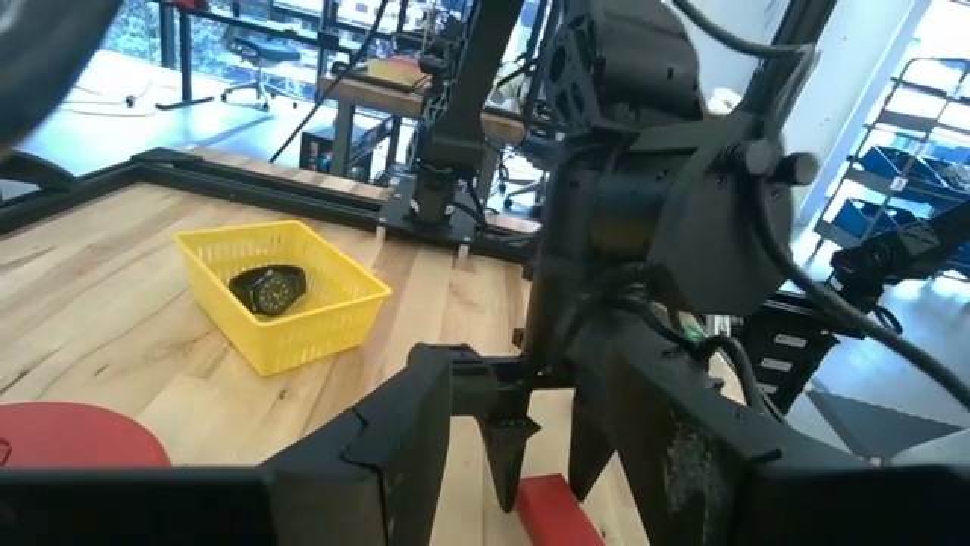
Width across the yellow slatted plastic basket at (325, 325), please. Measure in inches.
Something like 4.8 in.
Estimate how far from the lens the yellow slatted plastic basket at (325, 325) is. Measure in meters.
Maybe 0.364 m.
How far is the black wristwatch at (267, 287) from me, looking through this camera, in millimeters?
The depth is 412 mm.
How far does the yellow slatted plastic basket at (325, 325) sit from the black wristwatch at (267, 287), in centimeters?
The distance is about 8.5 cm.
